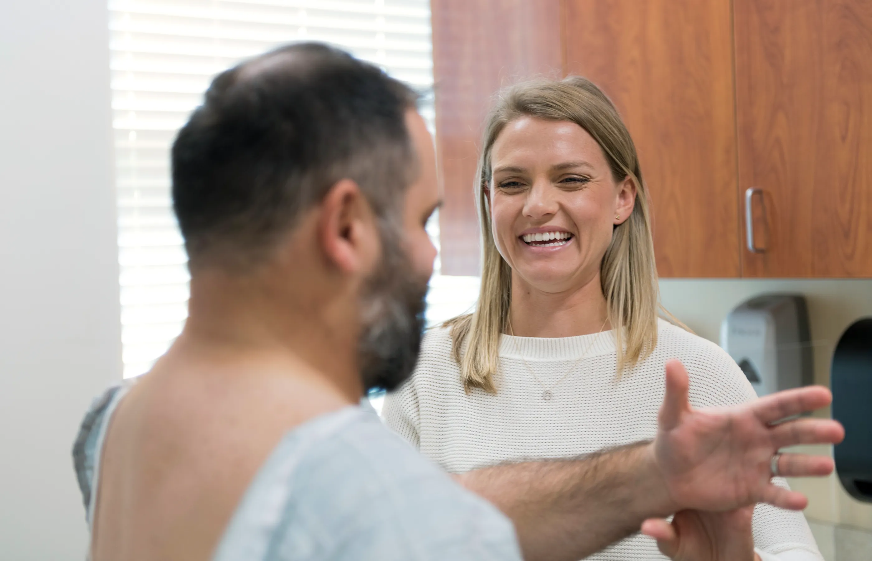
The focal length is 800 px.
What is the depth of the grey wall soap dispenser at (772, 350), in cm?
221.1
